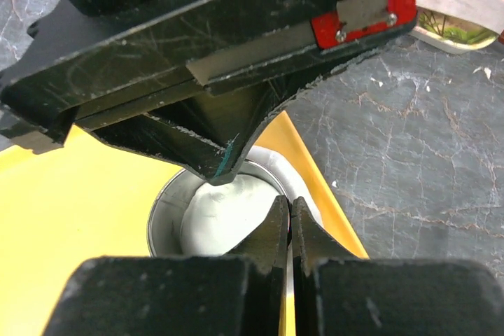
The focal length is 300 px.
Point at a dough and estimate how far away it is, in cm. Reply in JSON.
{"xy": [228, 209], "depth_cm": 17.1}
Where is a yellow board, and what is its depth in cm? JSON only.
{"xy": [78, 192], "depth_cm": 18.8}
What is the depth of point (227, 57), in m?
0.065
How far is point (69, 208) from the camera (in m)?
0.186
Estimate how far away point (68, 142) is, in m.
0.196
